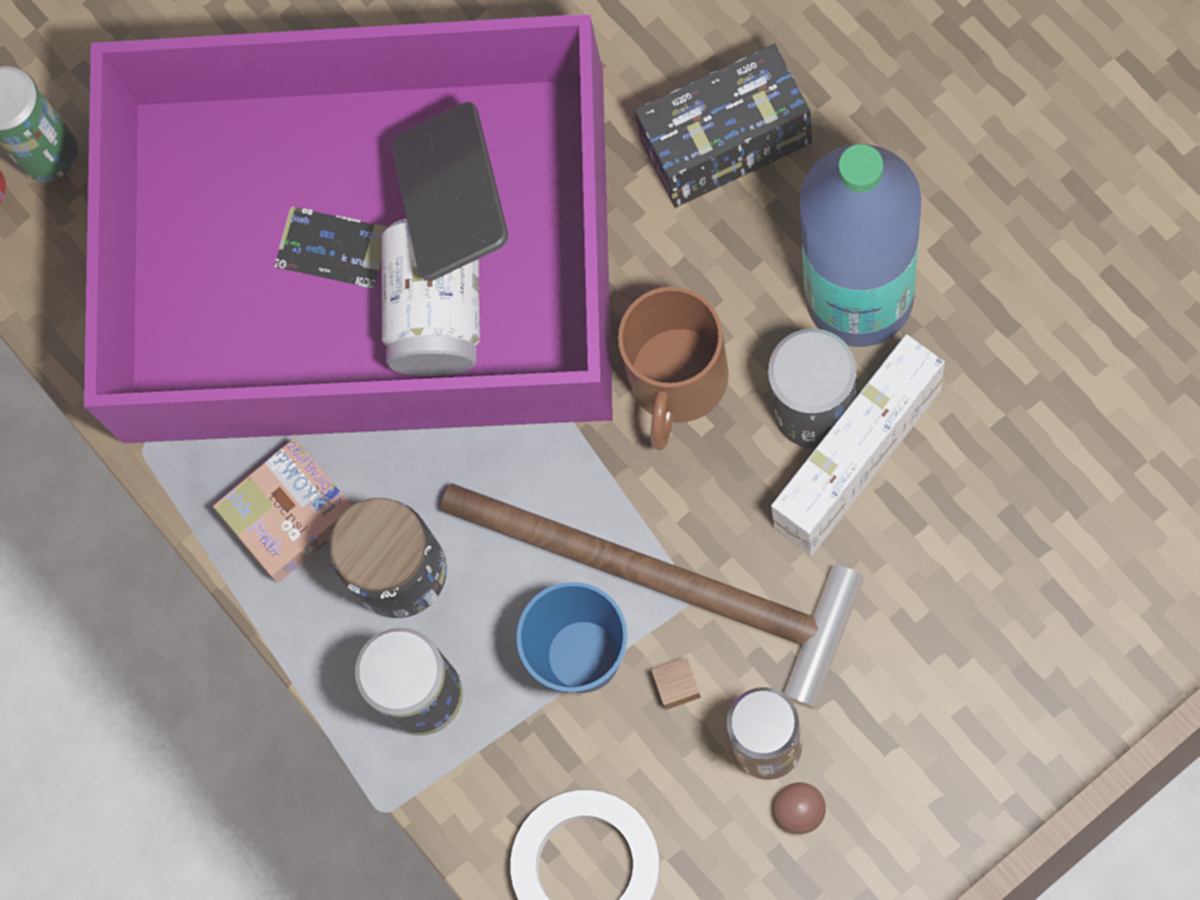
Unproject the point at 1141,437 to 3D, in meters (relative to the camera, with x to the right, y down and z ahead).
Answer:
(0.427, -0.010, 2.202)

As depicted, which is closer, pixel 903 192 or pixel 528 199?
pixel 903 192

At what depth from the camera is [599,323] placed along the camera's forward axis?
2147 mm

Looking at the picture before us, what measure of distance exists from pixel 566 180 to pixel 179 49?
1.081 feet

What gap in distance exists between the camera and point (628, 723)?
2184mm

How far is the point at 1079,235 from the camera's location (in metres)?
2.246

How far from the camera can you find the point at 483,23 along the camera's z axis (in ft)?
7.234

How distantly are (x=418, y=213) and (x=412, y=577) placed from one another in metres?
0.294

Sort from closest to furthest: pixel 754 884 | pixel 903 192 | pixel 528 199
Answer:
pixel 903 192, pixel 754 884, pixel 528 199

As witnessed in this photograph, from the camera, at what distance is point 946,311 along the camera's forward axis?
2240mm

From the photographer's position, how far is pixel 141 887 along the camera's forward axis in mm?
2895

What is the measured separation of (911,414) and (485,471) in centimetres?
34.4

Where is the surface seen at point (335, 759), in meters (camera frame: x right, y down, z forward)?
(-0.275, 0.322, 2.909)

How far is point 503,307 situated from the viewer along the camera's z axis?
2270mm

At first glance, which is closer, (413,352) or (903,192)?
(903,192)

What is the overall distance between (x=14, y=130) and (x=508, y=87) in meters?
0.404

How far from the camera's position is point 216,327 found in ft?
7.506
